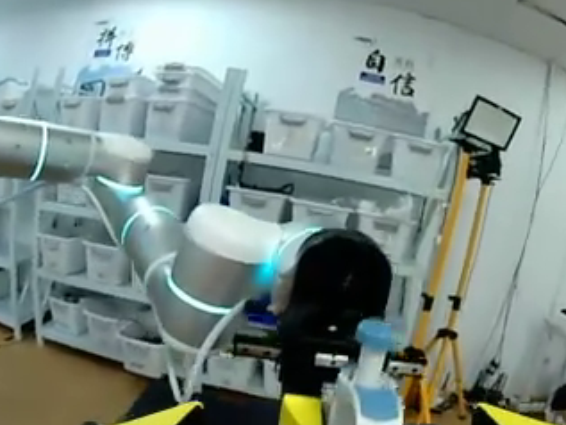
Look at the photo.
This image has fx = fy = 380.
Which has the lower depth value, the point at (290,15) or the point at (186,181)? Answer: Looks like the point at (186,181).
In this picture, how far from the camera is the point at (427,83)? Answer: I'd estimate 2.28 m.
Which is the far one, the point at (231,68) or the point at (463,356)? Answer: The point at (463,356), it's more distant.
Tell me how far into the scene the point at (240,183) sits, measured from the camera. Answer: The point at (240,183) sits about 2.17 m away.
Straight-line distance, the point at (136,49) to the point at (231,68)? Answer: About 1.12 m.
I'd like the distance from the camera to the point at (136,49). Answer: It's about 2.46 m away.
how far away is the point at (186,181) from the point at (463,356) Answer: That's roughly 2.16 m.
